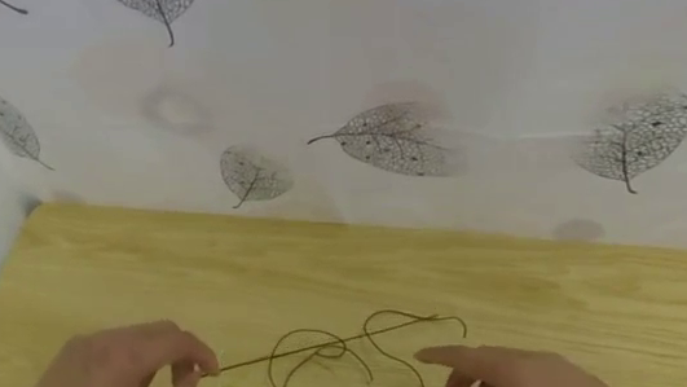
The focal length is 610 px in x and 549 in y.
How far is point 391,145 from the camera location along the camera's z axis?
1.938 ft

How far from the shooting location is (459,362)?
0.438 m

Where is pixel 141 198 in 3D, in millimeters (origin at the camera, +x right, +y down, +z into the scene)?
(-235, 6, 689)

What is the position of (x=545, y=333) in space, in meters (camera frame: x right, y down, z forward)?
(0.183, 0.146, 0.617)

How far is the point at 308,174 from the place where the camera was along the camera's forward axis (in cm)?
62.9

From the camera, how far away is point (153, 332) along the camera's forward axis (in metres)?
0.383

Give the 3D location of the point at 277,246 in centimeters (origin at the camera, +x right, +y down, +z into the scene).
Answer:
(-7.3, 6.5, 67.7)

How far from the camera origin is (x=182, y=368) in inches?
16.65

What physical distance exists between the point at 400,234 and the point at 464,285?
3.38 inches

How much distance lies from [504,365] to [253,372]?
0.824 feet

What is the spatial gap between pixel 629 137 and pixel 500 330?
21.6 centimetres

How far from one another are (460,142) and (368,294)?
0.610ft

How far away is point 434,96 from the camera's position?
1.744ft

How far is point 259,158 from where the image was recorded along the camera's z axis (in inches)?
24.07

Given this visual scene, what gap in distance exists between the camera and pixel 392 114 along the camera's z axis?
0.556 m

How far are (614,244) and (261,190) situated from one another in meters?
0.357

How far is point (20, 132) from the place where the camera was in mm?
593
